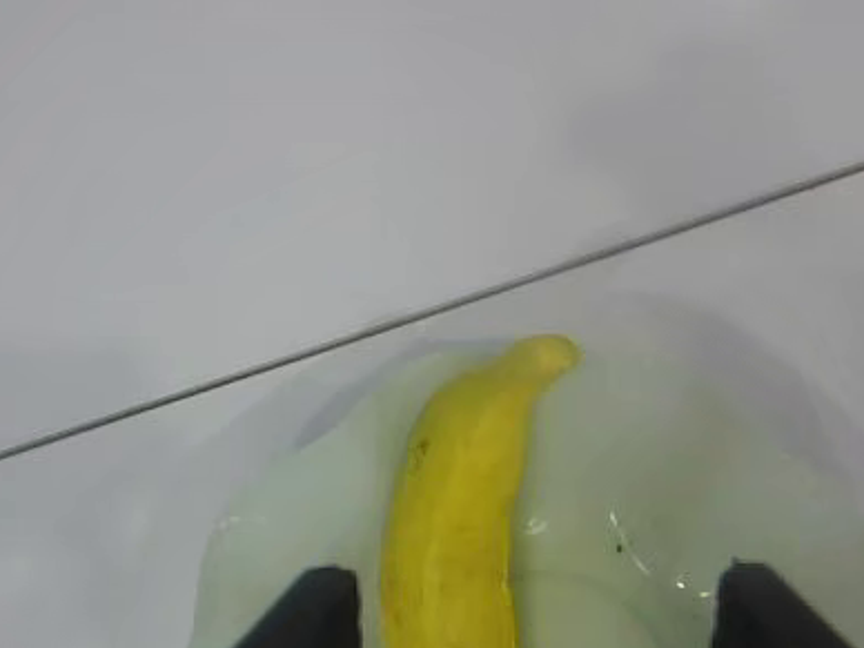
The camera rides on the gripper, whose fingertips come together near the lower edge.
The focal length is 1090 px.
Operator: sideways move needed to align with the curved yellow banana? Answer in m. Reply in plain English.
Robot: Looks like 0.023 metres left.
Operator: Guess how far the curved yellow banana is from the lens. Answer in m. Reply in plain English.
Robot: Around 0.324 metres.
